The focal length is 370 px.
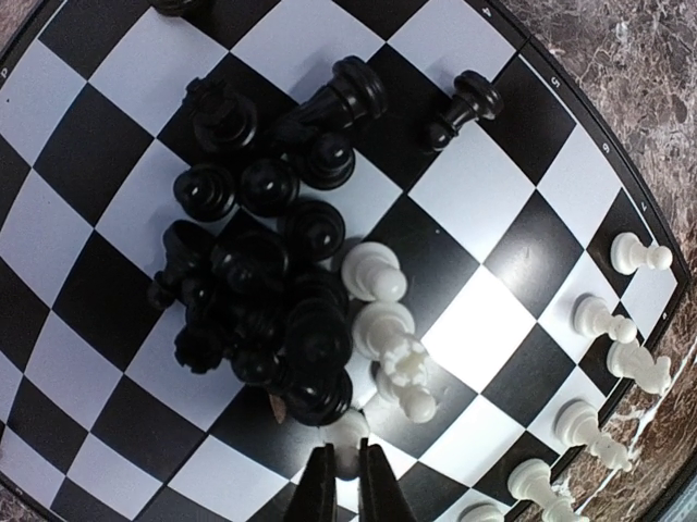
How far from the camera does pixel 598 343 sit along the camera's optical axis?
4.75 inches

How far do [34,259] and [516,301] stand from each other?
155 millimetres

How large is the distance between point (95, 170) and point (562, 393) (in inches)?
6.99

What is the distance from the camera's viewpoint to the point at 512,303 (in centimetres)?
11.2

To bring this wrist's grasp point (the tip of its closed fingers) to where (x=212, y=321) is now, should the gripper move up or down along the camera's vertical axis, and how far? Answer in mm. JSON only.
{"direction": "up", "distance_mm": 41}

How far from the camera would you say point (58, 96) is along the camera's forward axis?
84 millimetres

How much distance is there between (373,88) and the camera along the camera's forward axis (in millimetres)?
80

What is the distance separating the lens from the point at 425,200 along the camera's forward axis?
4.06 inches

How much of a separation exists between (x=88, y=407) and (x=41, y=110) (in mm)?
97

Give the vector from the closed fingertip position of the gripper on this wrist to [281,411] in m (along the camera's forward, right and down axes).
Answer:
(0.014, -0.020, -0.009)

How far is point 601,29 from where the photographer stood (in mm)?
119

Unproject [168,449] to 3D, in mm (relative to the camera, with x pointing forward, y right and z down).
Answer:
(105, -57, 62)

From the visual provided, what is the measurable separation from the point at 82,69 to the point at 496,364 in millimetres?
163

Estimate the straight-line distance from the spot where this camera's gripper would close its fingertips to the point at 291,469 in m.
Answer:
0.030

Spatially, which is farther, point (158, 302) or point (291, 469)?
point (291, 469)

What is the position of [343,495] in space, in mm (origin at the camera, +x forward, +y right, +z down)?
(115, 2, 83)

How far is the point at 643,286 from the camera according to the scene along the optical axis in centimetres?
12.0

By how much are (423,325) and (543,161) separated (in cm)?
6.7

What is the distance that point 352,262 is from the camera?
0.317 ft

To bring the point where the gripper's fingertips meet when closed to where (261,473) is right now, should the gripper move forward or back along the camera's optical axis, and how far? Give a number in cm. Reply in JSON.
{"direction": "forward", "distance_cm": 1.8}

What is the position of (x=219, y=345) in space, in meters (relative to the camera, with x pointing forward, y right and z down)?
(0.074, -0.025, 0.017)

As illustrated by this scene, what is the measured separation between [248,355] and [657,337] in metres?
0.174

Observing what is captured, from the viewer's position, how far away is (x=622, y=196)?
0.370 feet
